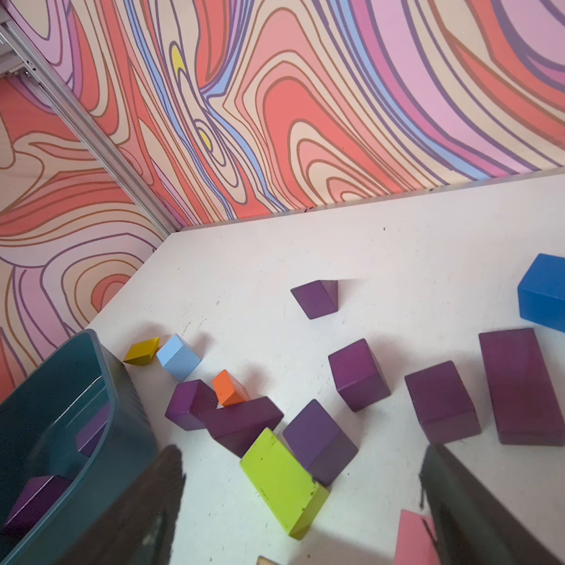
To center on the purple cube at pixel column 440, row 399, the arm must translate right.
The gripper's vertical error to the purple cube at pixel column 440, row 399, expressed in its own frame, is 0.044 m down.
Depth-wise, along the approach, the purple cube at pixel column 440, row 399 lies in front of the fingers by 0.067 m.
